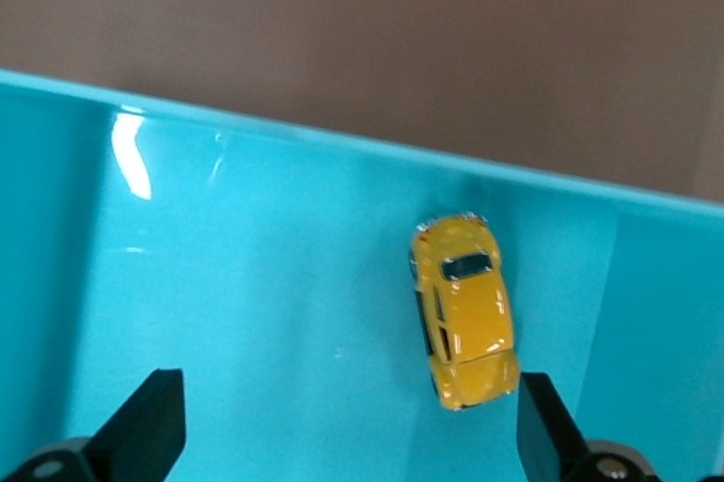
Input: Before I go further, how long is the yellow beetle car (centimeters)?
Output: 9.1
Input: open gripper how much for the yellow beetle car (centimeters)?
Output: 4.4
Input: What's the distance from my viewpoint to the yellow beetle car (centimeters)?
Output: 26.5
